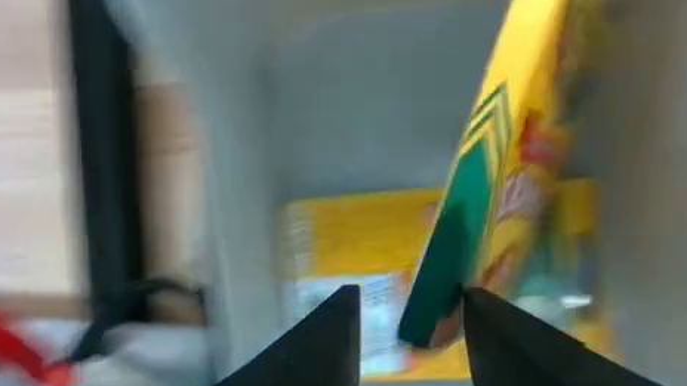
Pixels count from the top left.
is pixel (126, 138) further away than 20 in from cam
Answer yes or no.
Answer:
no
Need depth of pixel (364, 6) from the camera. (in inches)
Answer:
7.2 in.
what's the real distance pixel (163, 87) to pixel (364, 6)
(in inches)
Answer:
The distance is about 3.5 in.
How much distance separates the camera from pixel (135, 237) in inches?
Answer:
Looks like 7.9 in.
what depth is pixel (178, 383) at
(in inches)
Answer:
Estimated at 7.2 in.
